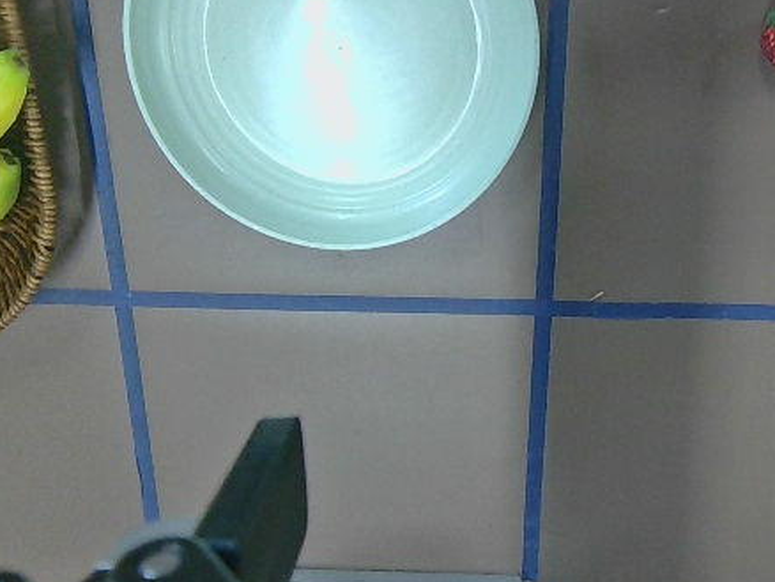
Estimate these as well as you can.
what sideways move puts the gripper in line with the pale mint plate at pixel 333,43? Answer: To line the gripper up with the pale mint plate at pixel 333,43, it needs to move 4 inches to the left.
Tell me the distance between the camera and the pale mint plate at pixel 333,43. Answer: The estimated depth of the pale mint plate at pixel 333,43 from the camera is 16 inches.
